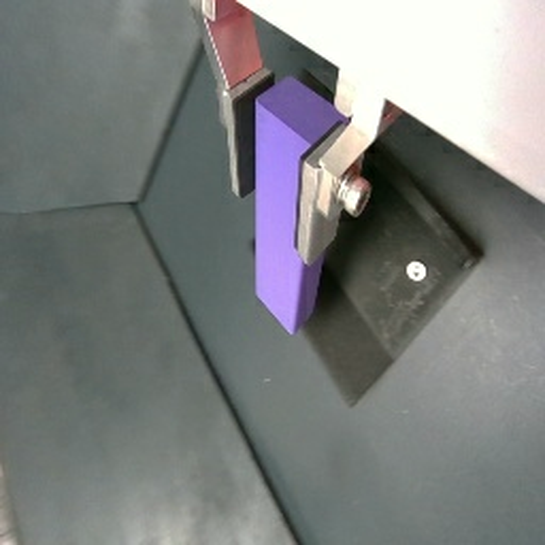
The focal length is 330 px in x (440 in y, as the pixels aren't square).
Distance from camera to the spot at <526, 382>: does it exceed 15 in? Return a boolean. false
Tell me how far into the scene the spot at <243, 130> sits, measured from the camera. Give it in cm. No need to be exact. 14 cm
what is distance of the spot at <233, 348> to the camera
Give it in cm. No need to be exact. 33 cm
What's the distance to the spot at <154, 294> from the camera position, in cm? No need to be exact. 37 cm
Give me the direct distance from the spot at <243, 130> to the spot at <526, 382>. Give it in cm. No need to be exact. 20 cm
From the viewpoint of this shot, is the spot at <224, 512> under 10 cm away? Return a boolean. false
